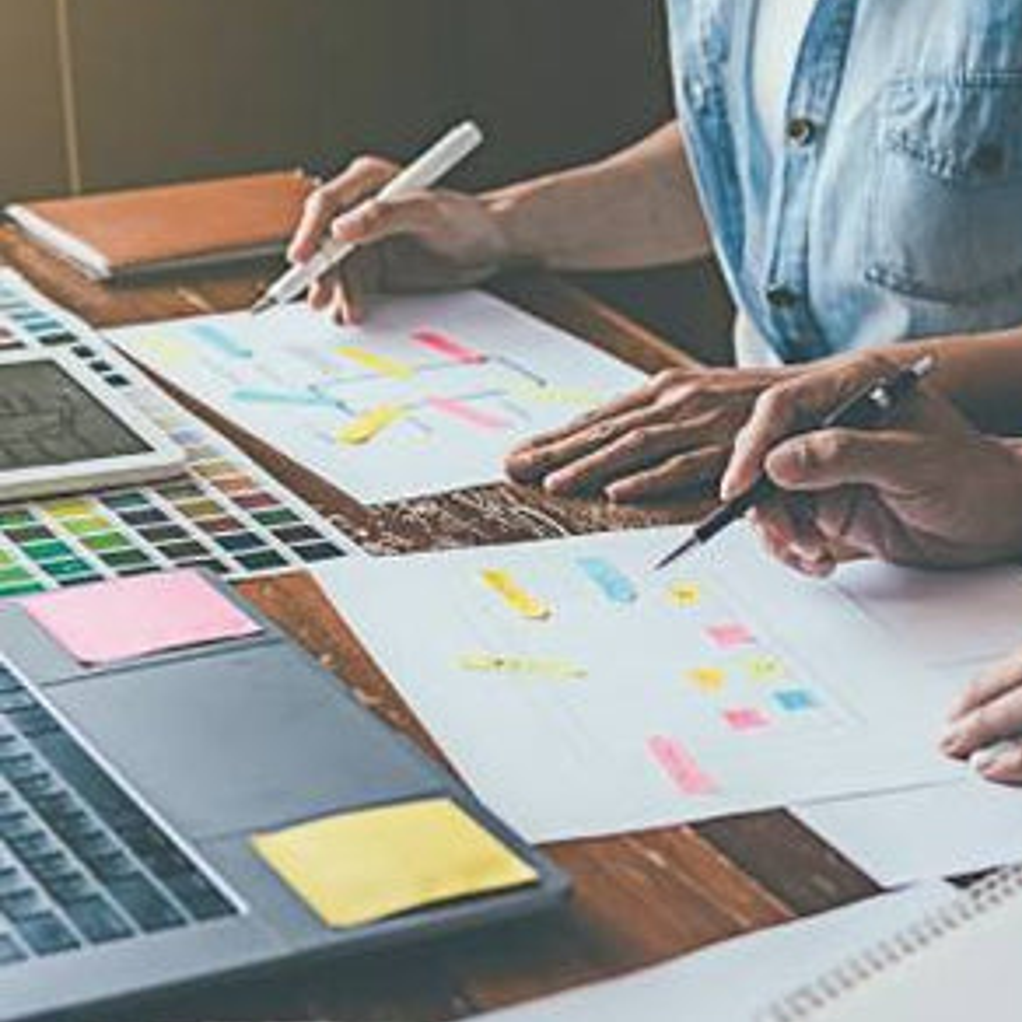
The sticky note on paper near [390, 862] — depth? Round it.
1.4 metres
